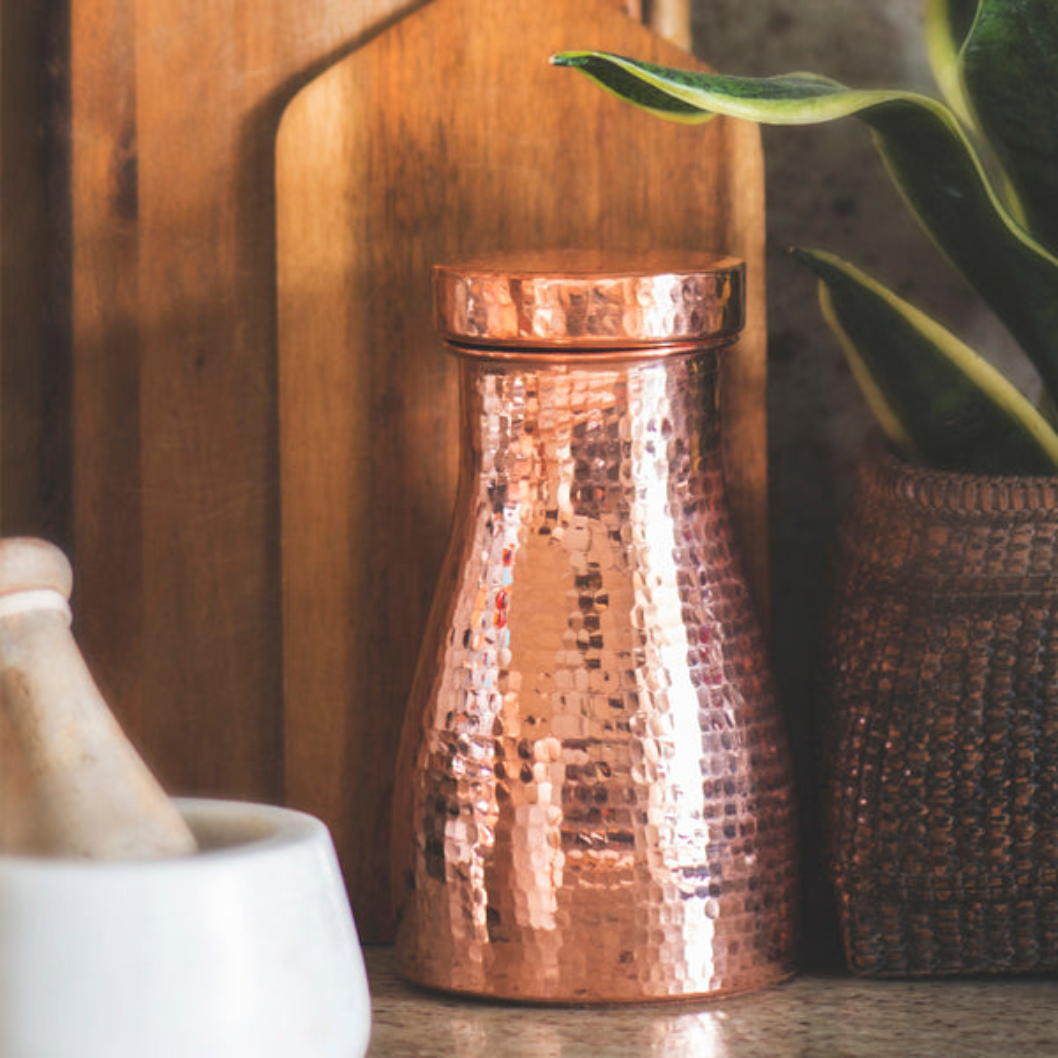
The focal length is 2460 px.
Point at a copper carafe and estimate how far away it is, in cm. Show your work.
Position in the image: (595, 656)
Edge pixels: (589, 260), (595, 1000)
Size in pixels = sqrt((595 - 589)^2 + (1000 - 260)^2) = 740 px
Actual size: about 22.1 cm
Distance = focal length * actual size / size in pixels = 2460 * 22.1 / 740 = 73.5 cm
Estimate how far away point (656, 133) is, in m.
0.801
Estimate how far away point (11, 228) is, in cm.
83.4
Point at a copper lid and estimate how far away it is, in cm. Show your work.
Position in the image: (589, 300)
Edge pixels: (434, 300), (741, 297)
Size in pixels = sqrt((741 - 434)^2 + (300 - 297)^2) = 307 px
Actual size: about 9.1 cm
Distance = focal length * actual size / size in pixels = 2460 * 9.1 / 307 = 72.9 cm
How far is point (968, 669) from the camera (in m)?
0.732
